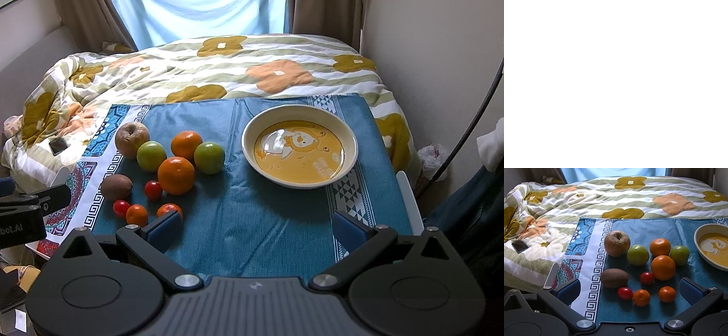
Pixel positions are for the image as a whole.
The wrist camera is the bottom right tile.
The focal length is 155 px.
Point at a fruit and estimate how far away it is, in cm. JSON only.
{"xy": [639, 262], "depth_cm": 38.6}
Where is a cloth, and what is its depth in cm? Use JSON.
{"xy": [684, 229], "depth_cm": 51.5}
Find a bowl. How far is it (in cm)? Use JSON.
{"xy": [722, 250], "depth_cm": 42.6}
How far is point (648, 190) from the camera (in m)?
1.177
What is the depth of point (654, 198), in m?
1.085
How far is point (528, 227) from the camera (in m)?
0.906
